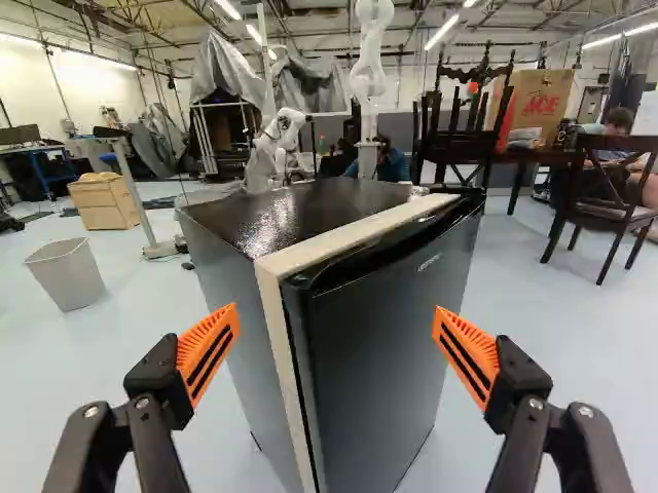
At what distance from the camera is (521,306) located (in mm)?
1410

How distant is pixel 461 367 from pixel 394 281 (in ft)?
0.588

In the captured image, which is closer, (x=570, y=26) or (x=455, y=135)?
(x=455, y=135)

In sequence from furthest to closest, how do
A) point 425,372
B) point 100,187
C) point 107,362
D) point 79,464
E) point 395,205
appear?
point 100,187
point 107,362
point 425,372
point 395,205
point 79,464

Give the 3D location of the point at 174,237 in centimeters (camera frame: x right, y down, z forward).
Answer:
(-163.2, -19.8, 241.3)

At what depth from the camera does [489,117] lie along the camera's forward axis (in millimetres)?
2141

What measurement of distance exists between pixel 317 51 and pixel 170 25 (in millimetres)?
3266

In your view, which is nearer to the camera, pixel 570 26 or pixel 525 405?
pixel 525 405

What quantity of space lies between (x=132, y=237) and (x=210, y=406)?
103.47 inches

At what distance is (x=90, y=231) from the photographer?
9.647 ft

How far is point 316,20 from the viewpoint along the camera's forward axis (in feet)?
17.688

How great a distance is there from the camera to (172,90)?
20.524 ft

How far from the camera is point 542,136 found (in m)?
2.106

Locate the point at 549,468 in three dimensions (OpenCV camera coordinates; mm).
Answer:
(638, 642, 718)

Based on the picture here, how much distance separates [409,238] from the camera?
13.25 inches

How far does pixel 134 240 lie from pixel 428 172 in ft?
11.253

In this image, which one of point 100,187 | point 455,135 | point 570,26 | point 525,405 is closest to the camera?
point 525,405

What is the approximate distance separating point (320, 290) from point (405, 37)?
7.878 metres

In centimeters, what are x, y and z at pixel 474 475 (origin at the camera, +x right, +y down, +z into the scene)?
(40.1, 64.6, 71.6)

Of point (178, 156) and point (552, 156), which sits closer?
point (552, 156)

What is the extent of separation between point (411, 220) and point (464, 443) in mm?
845

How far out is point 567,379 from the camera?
98.5cm

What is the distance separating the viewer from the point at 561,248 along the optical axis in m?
2.070
